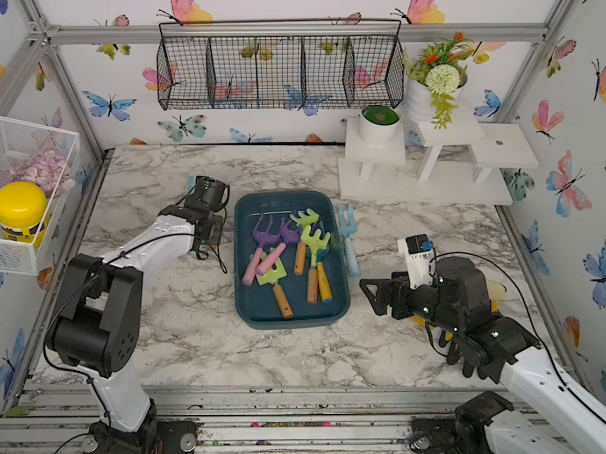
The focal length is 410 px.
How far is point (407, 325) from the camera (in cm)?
89.4
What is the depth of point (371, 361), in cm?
85.3
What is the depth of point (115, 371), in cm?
49.8
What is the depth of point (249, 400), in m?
0.822
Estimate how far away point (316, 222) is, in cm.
103.5
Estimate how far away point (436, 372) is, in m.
0.838
